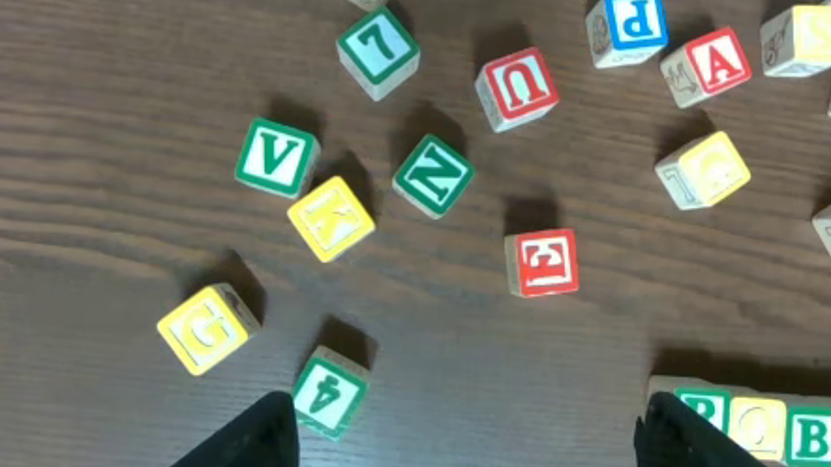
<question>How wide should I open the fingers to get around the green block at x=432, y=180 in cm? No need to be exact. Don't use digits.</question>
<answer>Three centimetres</answer>
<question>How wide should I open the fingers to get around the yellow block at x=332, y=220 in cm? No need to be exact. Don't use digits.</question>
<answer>Three centimetres</answer>
